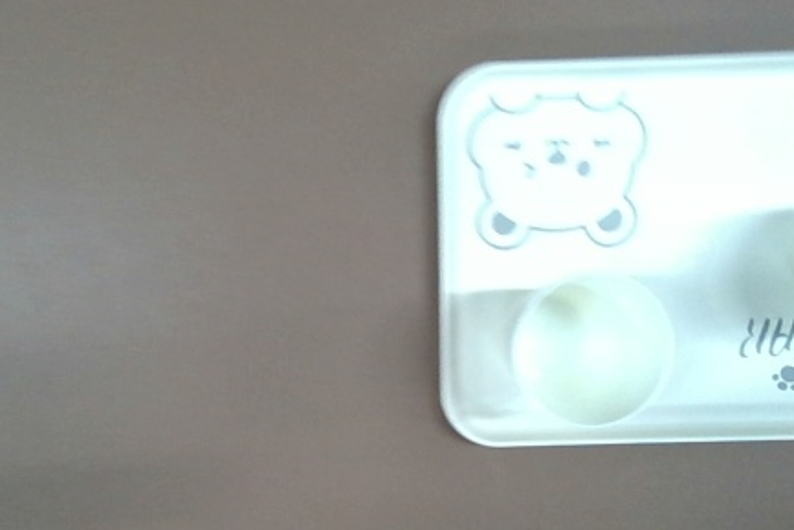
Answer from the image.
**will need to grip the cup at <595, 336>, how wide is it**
10 centimeters

